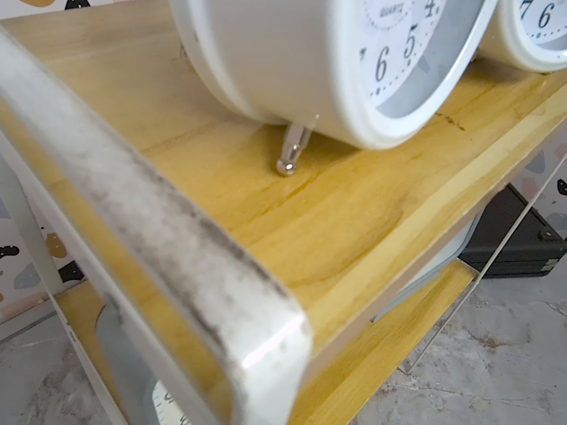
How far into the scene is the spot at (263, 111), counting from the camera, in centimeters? 10.1 centimeters.
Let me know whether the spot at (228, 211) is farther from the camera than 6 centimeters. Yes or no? Yes.
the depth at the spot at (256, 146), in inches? 4.5 inches.
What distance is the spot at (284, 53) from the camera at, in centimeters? 7.8 centimeters.
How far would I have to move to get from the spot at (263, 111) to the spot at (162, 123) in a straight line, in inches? 1.4 inches.
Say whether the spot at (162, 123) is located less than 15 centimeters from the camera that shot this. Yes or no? Yes.
